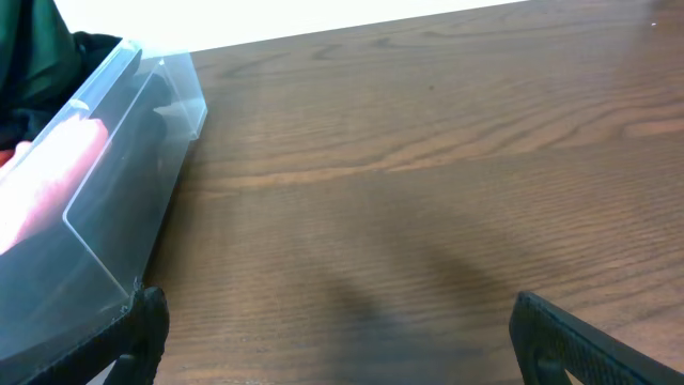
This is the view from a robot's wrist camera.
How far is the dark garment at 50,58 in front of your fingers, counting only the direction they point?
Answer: 0.211 m.
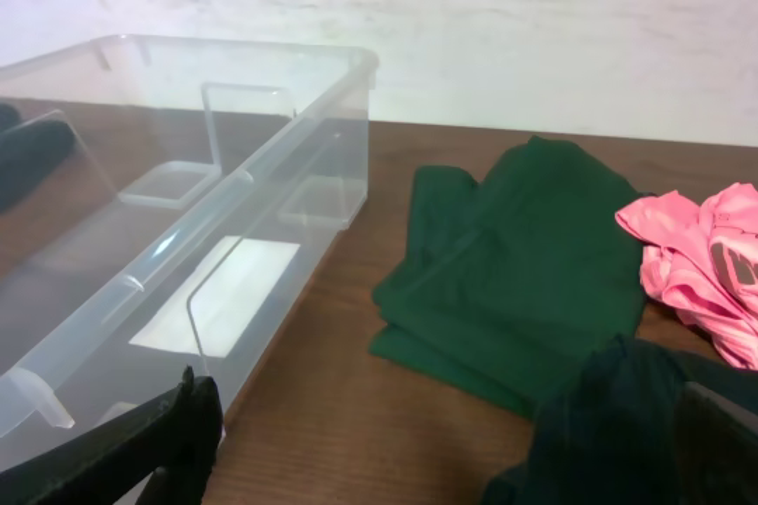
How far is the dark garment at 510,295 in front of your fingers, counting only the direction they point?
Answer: 0.202 m.
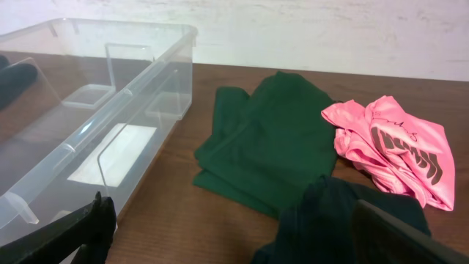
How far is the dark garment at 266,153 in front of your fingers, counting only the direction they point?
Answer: 0.204 m.
